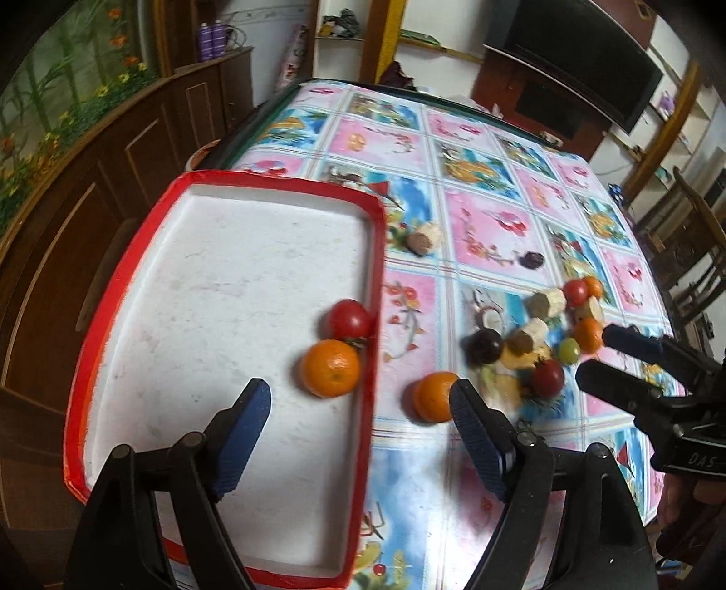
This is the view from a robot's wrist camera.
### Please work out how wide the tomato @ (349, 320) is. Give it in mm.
28

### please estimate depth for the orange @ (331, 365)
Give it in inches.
6.0

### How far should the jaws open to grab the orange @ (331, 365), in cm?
3.5

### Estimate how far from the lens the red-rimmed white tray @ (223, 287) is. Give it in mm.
192

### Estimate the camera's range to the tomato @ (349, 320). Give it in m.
0.172

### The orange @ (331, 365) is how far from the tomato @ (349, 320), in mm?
32

